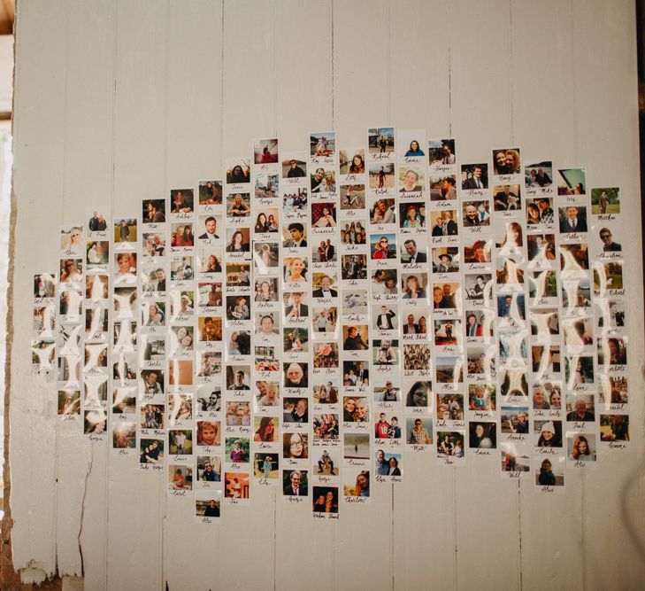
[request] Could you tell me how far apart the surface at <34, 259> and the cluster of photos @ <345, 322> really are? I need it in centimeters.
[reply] 103.4 centimeters
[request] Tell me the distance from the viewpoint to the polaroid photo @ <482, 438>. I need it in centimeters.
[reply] 179.8 centimeters
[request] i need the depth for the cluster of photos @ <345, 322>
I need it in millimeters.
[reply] 1854 millimeters
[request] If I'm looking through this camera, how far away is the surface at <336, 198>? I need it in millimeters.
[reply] 1884 millimeters
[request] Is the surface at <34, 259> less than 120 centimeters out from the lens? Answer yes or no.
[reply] No
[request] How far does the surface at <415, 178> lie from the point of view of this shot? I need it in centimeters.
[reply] 186.0 centimeters
